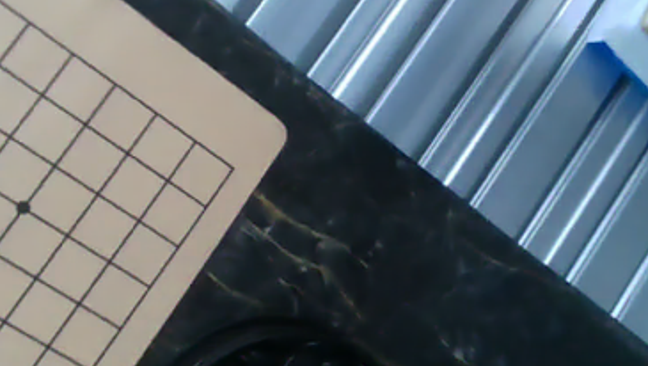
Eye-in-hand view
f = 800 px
How far back from the lens is the surface at x=6, y=118? Measure in inches. Use a full sentence.
Answer: The range from the camera to the surface at x=6, y=118 is 14.5 in.
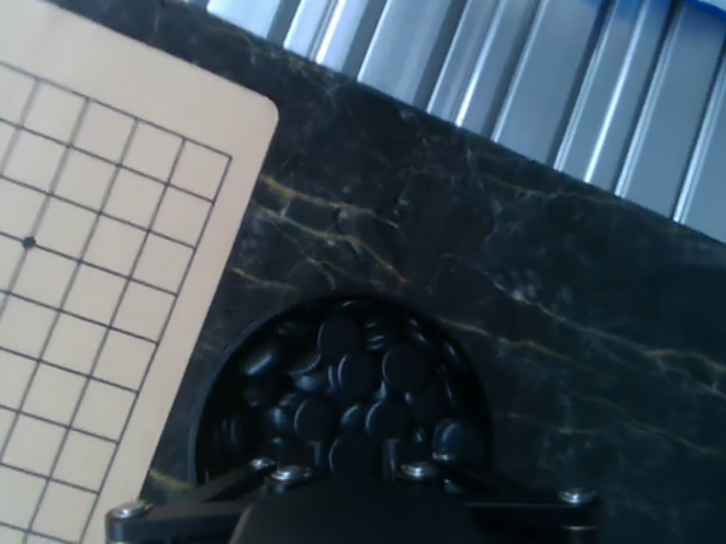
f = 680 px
How far back from the lens is the surface at x=185, y=393? Measure in inches. Use a full sentence.
Answer: The range from the camera to the surface at x=185, y=393 is 12.8 in.
